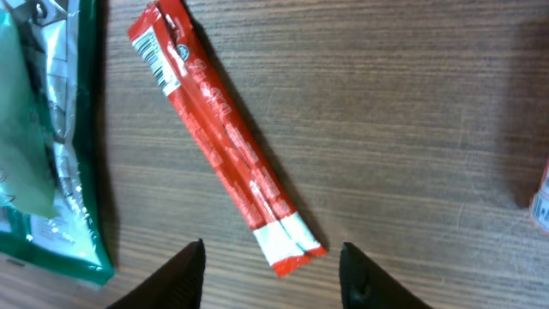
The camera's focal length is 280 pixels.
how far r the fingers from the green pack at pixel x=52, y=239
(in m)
around 0.201 metres

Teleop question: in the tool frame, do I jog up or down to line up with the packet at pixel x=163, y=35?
up

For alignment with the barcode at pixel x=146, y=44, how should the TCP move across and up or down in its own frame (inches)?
left by 2.5 inches, then up by 2.5 inches

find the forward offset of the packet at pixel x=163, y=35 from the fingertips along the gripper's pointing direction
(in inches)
around 2.9 inches

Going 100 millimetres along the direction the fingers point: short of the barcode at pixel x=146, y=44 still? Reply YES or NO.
NO

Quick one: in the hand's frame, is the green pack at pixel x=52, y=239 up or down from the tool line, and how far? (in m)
down by 0.073 metres

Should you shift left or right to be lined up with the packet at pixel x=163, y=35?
left

